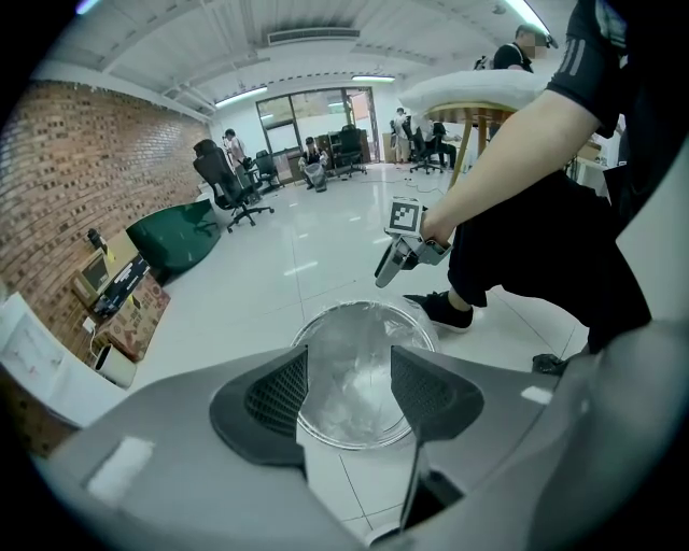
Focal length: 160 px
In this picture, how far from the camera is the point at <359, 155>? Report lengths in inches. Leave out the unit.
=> 127.0
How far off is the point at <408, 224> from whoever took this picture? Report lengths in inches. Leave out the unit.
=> 11.4
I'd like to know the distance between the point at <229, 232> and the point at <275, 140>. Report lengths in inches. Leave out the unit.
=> 139.6
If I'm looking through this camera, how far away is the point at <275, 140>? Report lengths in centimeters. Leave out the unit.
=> 354.8
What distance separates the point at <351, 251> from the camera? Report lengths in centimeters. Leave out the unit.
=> 100.4
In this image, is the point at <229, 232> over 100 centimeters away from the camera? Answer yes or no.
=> Yes
